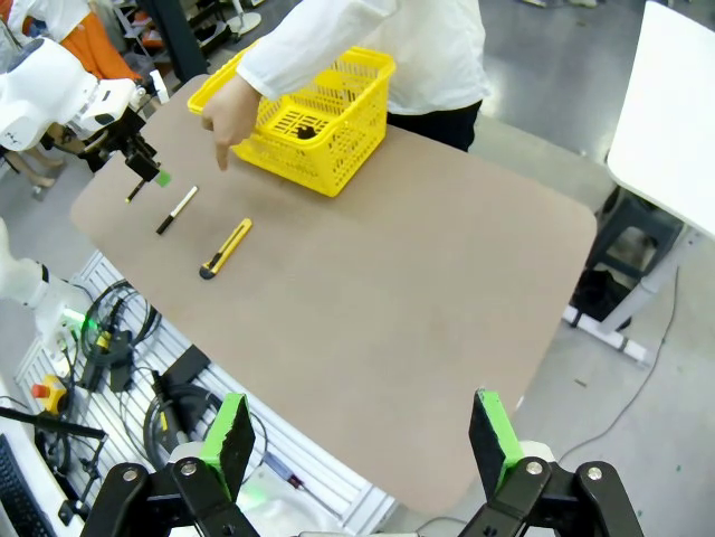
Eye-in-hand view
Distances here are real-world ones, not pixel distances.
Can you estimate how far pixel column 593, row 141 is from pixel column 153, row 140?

2063 millimetres

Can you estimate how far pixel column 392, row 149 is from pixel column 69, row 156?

3252 millimetres

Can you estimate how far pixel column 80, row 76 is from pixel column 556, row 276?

794 millimetres

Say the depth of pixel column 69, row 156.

2720 millimetres

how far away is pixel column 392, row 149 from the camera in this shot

797 millimetres

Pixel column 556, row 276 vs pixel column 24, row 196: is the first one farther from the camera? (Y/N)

N

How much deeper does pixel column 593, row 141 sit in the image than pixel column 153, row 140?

866 millimetres

